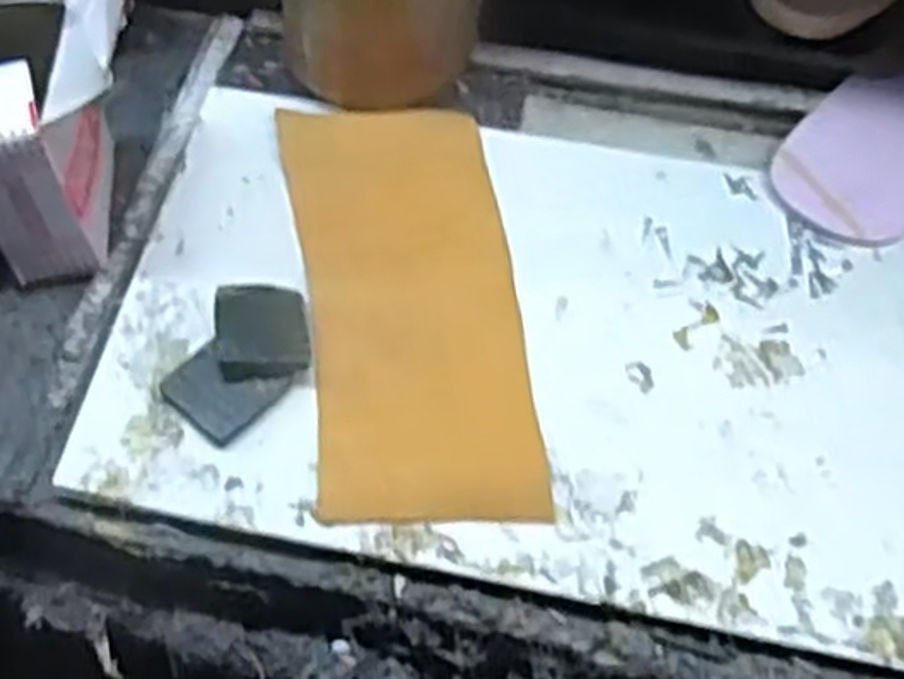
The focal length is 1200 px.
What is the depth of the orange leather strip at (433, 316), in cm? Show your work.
Endpoints: (393, 112), (436, 523)
Real size ≈ 16.1 cm
Size in the image = √((436 − 393)² + (523 − 112)²) = 413 px
Depth = focal length × real size ÷ size in the image = 1200 × 16.1 ÷ 413 = 46.8 cm
